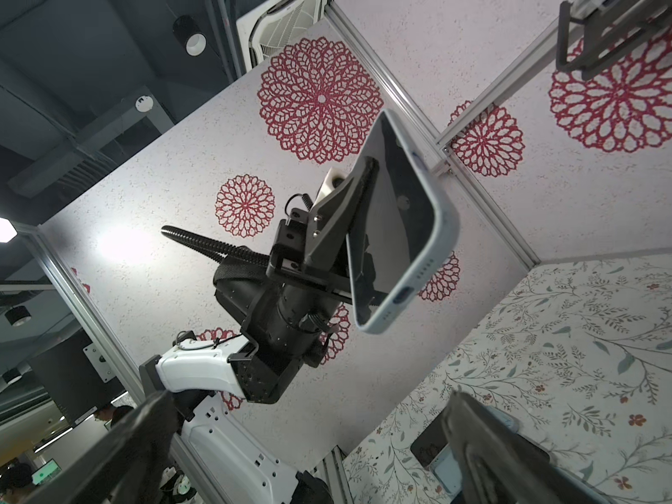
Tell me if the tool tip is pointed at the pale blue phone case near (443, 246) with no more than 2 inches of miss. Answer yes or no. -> no
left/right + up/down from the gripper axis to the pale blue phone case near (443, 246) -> 2.0 inches right / 1.6 inches up
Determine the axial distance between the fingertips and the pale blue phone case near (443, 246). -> 1.3 inches
